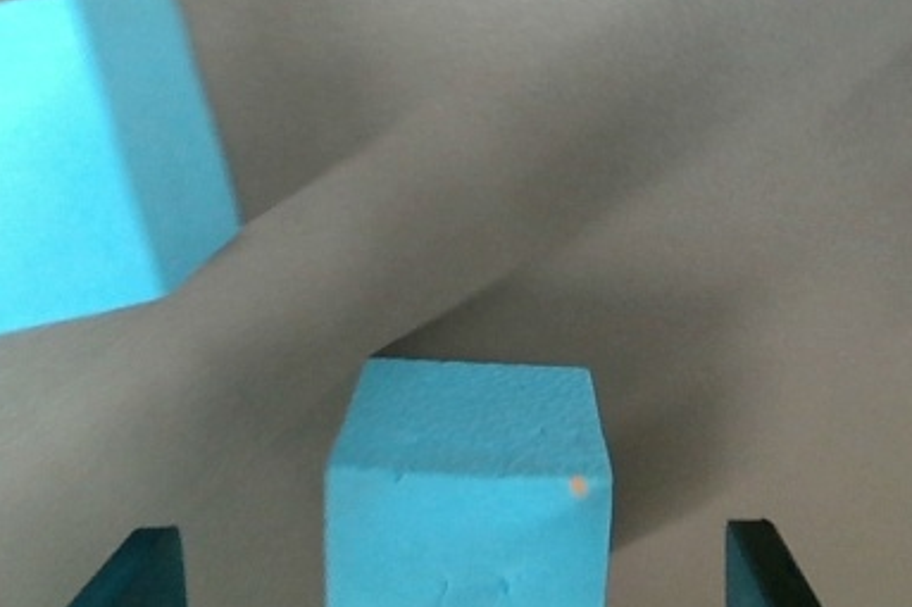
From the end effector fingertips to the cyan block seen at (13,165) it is 108 mm.
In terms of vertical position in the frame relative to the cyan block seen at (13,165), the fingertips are further down.
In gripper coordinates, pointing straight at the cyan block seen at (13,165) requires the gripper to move up.
